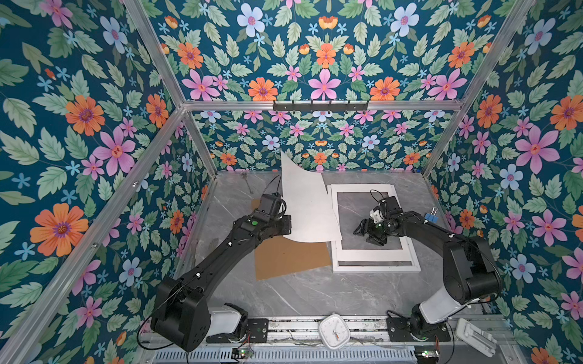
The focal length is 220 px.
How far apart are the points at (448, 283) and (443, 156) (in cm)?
81.8
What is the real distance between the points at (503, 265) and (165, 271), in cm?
125.2
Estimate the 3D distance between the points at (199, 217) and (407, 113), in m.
1.095
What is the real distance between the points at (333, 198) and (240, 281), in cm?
54.5
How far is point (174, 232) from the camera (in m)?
0.933
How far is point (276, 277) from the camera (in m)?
0.870
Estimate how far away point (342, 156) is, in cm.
118.7
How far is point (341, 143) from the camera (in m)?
1.123
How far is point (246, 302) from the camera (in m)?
0.815
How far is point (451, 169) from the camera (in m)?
1.053
